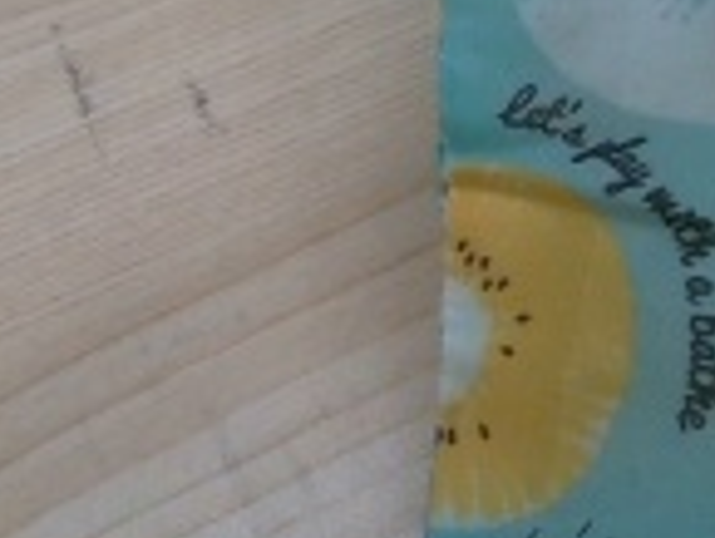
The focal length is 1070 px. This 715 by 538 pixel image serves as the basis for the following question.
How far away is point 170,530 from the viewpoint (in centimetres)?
15.3

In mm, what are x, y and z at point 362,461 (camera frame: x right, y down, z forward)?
(0, 28, 157)

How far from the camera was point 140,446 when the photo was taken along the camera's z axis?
0.162 metres

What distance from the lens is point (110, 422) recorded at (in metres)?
0.165

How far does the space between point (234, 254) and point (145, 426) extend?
34mm

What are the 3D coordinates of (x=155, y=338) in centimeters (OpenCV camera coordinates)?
(-3.3, 1.1, 17.3)

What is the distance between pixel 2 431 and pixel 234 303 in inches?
1.69

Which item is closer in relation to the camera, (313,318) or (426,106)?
(313,318)

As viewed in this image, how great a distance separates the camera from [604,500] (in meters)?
0.142

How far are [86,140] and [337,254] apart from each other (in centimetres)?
5.7

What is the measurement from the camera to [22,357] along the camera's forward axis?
0.570 feet

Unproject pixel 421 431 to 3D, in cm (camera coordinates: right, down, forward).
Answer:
(0.9, 2.4, 15.9)

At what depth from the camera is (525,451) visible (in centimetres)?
14.5

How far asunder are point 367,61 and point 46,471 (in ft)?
0.313

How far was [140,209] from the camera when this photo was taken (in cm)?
18.9

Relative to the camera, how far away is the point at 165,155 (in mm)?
196

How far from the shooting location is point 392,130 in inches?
7.58

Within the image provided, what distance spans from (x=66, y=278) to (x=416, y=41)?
0.078 m

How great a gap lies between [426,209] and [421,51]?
0.037 meters
